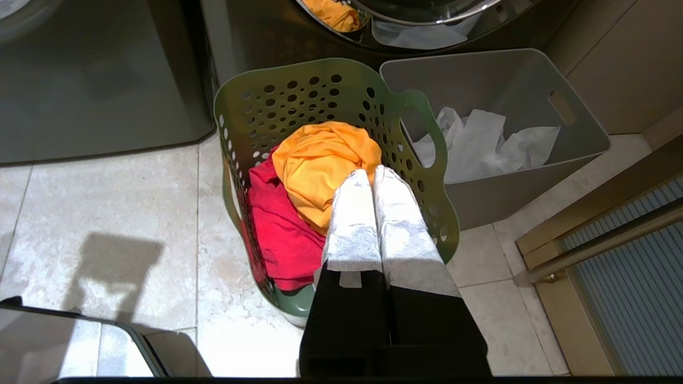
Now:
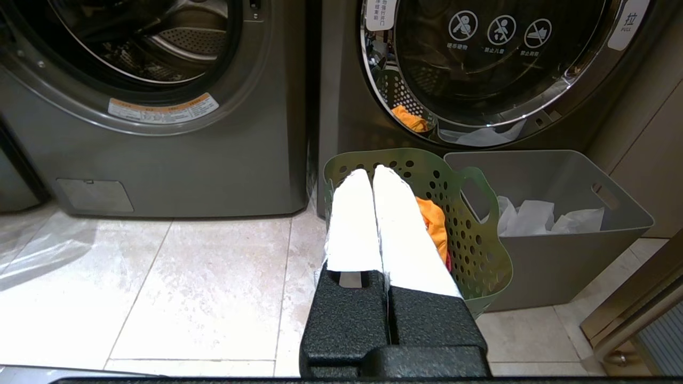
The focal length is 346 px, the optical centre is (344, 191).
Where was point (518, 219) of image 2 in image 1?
[465, 137]
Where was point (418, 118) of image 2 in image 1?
[346, 8]
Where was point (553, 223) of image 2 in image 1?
[503, 141]
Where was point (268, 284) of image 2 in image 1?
[177, 236]
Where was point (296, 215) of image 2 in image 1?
[203, 140]
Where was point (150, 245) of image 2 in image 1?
[6, 202]
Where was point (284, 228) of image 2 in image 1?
[190, 159]
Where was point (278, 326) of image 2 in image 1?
[195, 286]
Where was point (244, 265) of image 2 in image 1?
[144, 216]
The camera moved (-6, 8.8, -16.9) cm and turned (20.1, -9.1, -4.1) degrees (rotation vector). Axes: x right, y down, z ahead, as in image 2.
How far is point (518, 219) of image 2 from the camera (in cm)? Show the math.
Match in image 1: (465, 137)
Lens distortion: small
With the camera's turn undone = (465, 137) rotated by (-20.1, 9.1, 4.1) degrees = (533, 272)
Disparity in y = 272 - 219 = 53 px
Pixels from centre = 272 - 191 = 81 px
Depth = (focal length * move down - pixels from centre * move ahead) / disparity = (346 * 8.8 - 81 * (-16.9)) / 53 = (3044.8 - (-1368.9)) / 53 = 4413.7 / 53 = 83.3 cm
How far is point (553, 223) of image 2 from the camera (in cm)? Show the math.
Match in image 1: (503, 141)
Lens distortion: small
With the camera's turn undone = (503, 141) rotated by (-20.1, 9.1, 4.1) degrees = (579, 280)
Disparity in y = 280 - 223 = 57 px
Pixels from centre = 280 - 191 = 89 px
Depth = (focal length * move down - pixels from centre * move ahead) / disparity = (346 * 8.8 - 89 * (-16.9)) / 57 = (3044.8 - (-1504.1)) / 57 = 4548.9 / 57 = 79.8 cm
